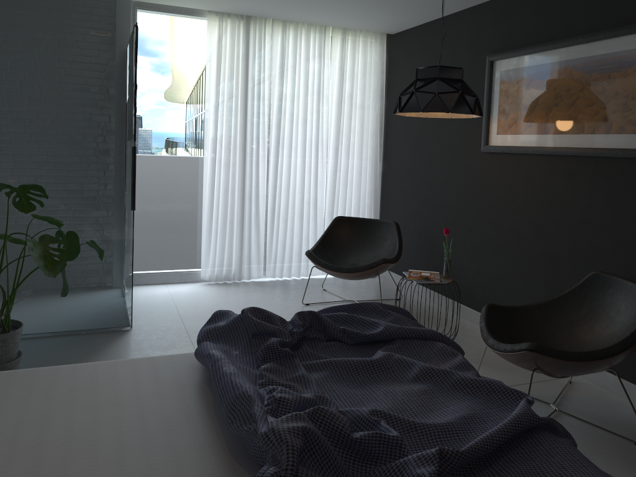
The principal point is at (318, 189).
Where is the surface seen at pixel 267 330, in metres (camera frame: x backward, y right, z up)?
(-2.08, -0.19, -0.54)

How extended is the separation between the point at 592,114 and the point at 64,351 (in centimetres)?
351

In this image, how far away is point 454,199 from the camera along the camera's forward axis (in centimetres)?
454

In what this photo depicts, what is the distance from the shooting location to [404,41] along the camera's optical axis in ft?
17.5

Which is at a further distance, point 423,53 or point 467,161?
point 423,53

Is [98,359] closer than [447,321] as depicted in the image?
Yes

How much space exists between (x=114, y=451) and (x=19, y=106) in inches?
103

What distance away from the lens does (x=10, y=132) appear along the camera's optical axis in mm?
3447

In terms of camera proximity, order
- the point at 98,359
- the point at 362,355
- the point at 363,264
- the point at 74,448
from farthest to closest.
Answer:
the point at 363,264, the point at 98,359, the point at 362,355, the point at 74,448

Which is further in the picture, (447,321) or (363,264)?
(363,264)

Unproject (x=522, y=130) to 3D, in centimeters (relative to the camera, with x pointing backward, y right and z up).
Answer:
(-381, 142, 41)

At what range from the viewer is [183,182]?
5103mm

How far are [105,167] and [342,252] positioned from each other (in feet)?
7.15

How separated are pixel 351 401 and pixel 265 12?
385 cm

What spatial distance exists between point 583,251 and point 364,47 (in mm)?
3041

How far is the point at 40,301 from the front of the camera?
11.8 feet

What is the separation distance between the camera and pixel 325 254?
15.8 ft

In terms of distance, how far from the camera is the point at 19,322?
3077 mm

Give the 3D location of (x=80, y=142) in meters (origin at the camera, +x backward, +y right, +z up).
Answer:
(-3.60, -1.56, 0.31)

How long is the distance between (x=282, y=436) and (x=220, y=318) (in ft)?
3.74

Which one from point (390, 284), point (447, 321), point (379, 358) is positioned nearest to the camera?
point (379, 358)

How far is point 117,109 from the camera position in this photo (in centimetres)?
366

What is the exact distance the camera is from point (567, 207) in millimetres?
3439
